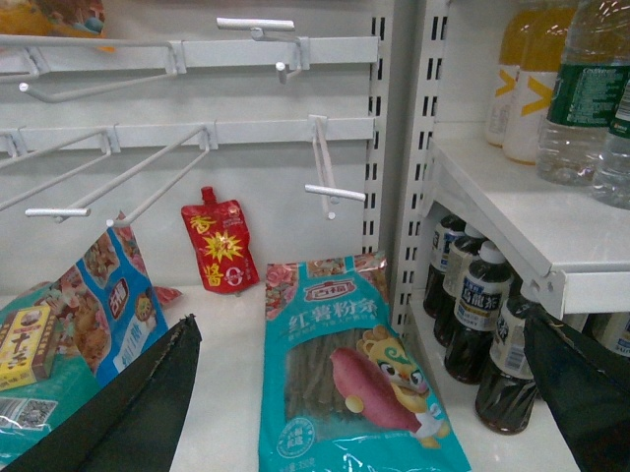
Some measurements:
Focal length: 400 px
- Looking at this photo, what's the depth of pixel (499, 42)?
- It's roughly 516 millimeters from the lens.
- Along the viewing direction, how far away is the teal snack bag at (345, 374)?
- I'd say 441 millimeters.
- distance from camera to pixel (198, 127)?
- Close to 512 millimeters.
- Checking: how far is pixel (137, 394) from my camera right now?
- Pixel (137, 394) sits about 71 millimeters away.
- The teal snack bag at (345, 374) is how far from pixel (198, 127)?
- The distance is about 359 millimeters.
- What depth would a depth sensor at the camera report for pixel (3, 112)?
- Its depth is about 512 millimeters.
